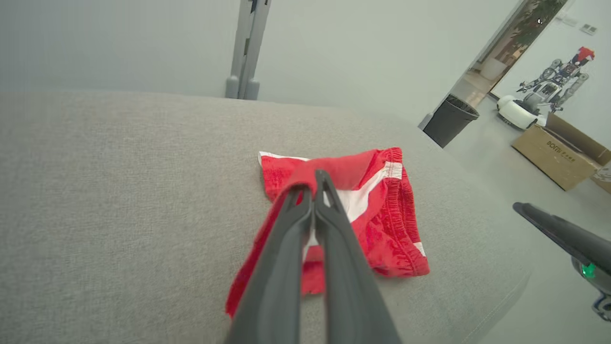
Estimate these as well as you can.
Query: What's the z-distance of the black bin at (450, 119) from the camera in inches?
Result: 48.4 inches
Query: Which is closer to where the photo was taken from, the cardboard box at (559, 155) or the garment at (382, 220)?
Result: the garment
Query: how far away is the surface at (173, 129) from the camera in this shot
Give it in inches.
Result: 12.7 inches
Query: depth from camera for the surface at (400, 81)
Give it in inches.
Result: 40.7 inches
Query: From where this photo was taken, how far away is the surface at (424, 65) in inches?
Result: 39.5 inches
Query: Tell me if the surface at (55, 261) is farther away than the surface at (216, 140).
Result: no
